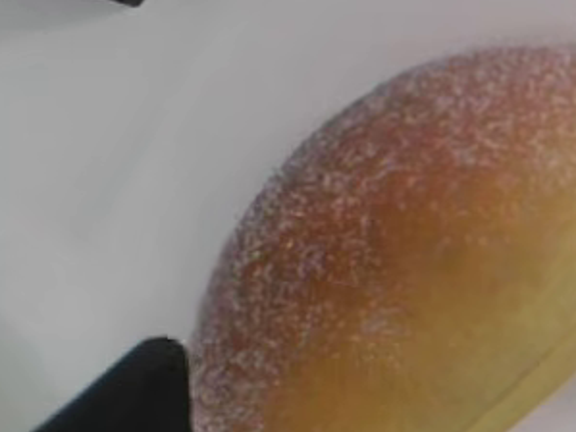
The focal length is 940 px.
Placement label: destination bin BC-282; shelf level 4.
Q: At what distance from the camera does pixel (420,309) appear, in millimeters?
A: 143 mm.
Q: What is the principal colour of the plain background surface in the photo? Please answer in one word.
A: White
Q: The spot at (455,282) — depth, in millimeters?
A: 142 mm.
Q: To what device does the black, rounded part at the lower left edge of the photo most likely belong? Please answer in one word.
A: Gripper
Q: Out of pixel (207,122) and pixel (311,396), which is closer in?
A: Pixel (311,396).
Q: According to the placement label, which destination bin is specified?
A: Bin BC-282
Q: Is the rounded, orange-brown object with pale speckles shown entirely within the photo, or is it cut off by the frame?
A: It is cut off by the frame.
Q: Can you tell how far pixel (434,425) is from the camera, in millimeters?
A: 152 mm.
